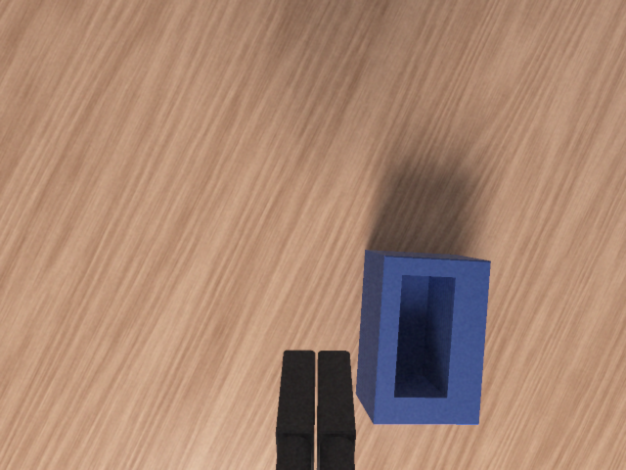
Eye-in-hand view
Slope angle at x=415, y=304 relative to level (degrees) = 0
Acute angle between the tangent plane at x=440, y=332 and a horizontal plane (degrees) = 90
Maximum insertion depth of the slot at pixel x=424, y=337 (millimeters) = 26
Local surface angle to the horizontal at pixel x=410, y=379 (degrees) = 89
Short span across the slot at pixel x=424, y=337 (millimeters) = 21
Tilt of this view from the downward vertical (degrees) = 8
